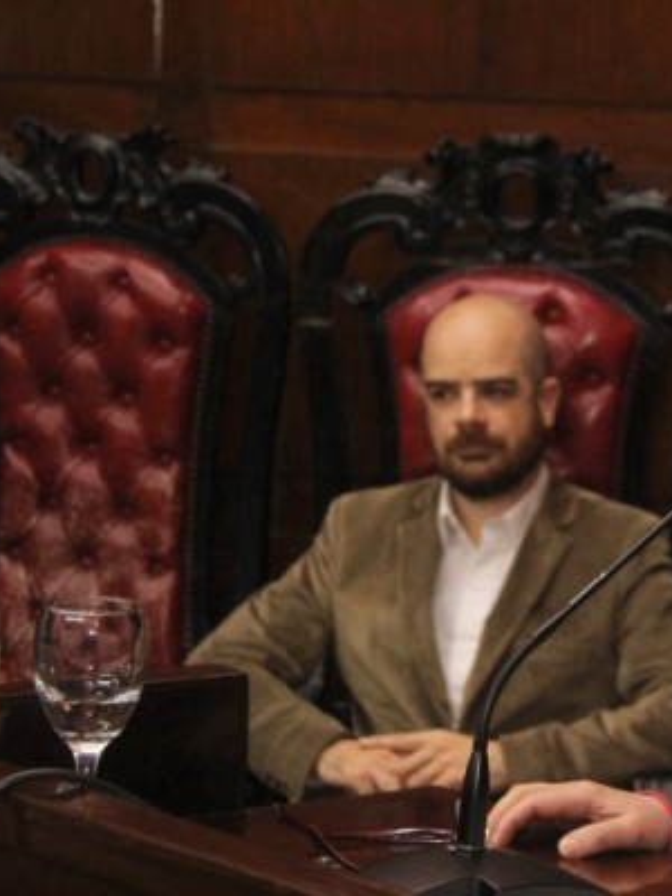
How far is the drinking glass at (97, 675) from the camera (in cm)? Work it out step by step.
Endpoints: (95, 595), (83, 775)
Actual size ≈ 15.7 cm
Apparent size = sqrt((95 - 83)^2 + (775 - 595)^2) = 180 px
Focal length ≈ 2360 px
Depth = focal length * actual size / apparent size = 2360 * 15.7 / 180 = 205.8 cm
